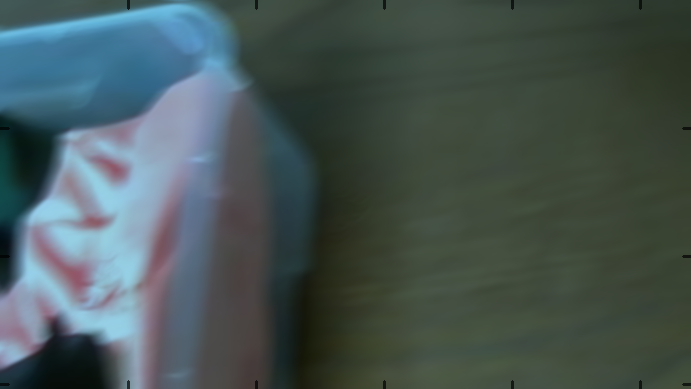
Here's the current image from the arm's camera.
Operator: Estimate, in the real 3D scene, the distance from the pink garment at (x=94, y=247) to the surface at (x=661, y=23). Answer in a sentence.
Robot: Taking depth into account, the pink garment at (x=94, y=247) and the surface at (x=661, y=23) are 306 mm apart.
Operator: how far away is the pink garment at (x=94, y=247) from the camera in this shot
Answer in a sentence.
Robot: The pink garment at (x=94, y=247) is at a depth of 336 mm.
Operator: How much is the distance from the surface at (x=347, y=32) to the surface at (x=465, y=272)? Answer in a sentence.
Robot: The distance of the surface at (x=347, y=32) from the surface at (x=465, y=272) is about 172 mm.
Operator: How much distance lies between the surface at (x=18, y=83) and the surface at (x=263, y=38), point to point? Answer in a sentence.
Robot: The actual distance between the surface at (x=18, y=83) and the surface at (x=263, y=38) is close to 150 mm.
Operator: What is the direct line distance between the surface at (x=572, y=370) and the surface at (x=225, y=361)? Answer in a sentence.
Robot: The direct distance between the surface at (x=572, y=370) and the surface at (x=225, y=361) works out to 160 mm.
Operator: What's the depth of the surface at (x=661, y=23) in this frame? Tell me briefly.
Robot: The depth of the surface at (x=661, y=23) is 373 mm.
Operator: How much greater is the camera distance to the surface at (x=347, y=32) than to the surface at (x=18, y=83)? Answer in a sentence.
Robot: The extra depth of the surface at (x=347, y=32) over the surface at (x=18, y=83) is 71 mm.
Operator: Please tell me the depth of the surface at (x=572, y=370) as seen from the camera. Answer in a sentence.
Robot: The distance from the camera to the surface at (x=572, y=370) is 343 mm.
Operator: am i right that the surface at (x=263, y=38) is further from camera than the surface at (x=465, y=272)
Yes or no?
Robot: yes
